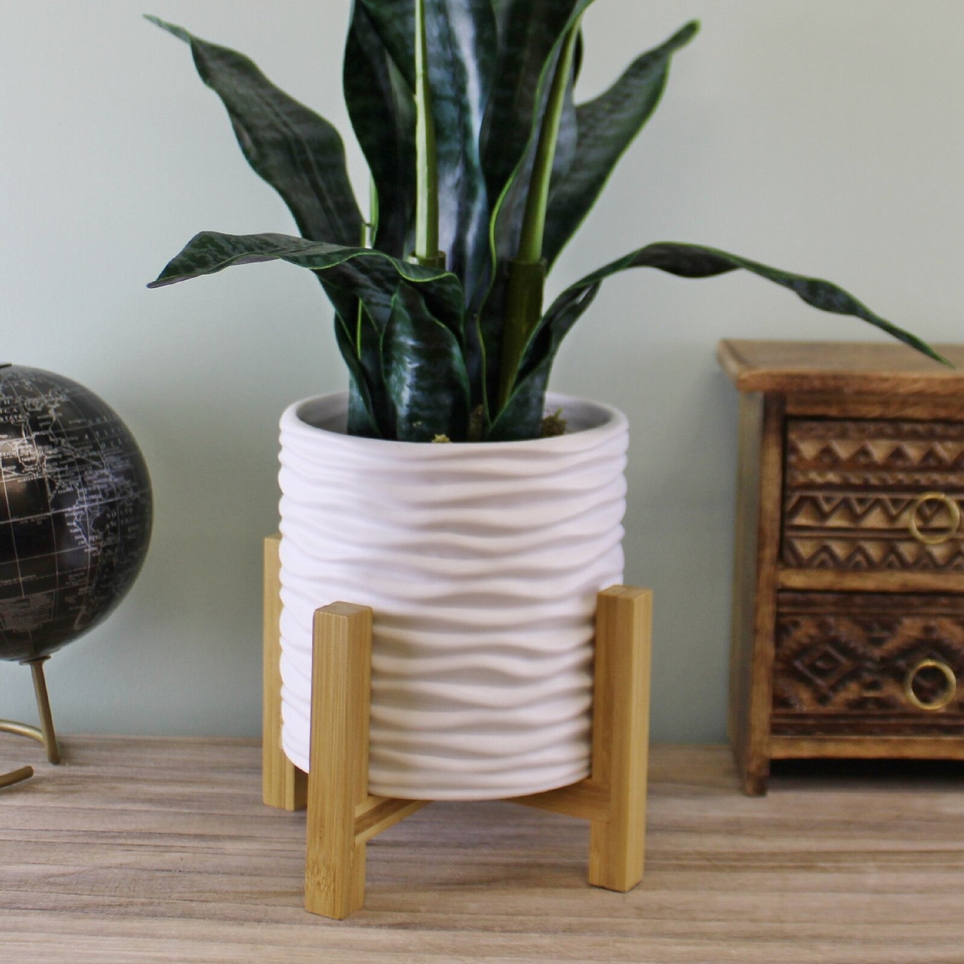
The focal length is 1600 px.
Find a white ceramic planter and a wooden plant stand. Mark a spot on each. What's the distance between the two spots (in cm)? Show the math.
White ceramic planter: pixel (456, 593), depth ≈ 65.9 cm
Wooden plant stand: pixel (378, 814), depth ≈ 68.8 cm
Difference across the image ≈ 10.3 cm
Depth difference = 68.8 − 65.9 = 2.9 cm
Distance = √(difference across the image² + depth difference²) = √(10.3² + 2.9²) = 10.7 cm
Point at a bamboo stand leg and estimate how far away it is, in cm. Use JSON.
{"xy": [336, 762], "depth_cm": 66.1}
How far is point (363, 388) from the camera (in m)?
0.706
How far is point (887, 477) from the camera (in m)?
0.754
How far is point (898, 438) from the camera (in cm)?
75.1
